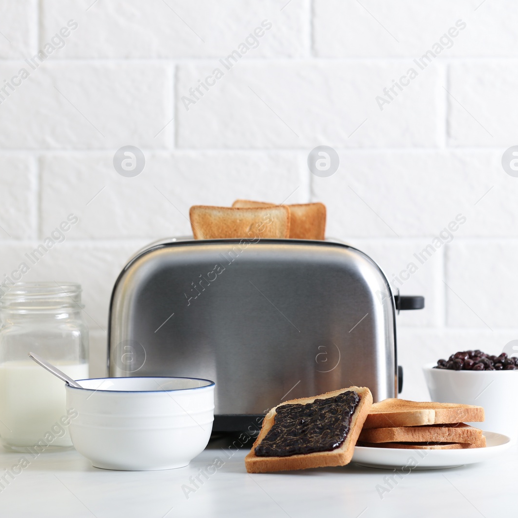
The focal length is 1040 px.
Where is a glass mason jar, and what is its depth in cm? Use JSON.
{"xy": [21, 375], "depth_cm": 89.2}
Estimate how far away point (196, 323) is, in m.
0.87
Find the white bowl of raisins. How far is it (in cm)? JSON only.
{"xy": [485, 387], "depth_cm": 90.9}
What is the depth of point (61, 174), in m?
1.09
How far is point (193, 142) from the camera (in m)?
1.09
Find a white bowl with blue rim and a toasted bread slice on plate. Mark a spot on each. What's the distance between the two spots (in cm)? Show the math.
White bowl with blue rim: at (141, 420), depth ≈ 79.4 cm
Toasted bread slice on plate: at (309, 432), depth ≈ 79.8 cm
Offset in the image plane ≈ 12.9 cm
Depth offset = 79.8 − 79.4 = 0.4 cm
Straight-line distance = √(offset in the image plane² + depth offset²) = √(12.9² + 0.4²) = 12.9 cm
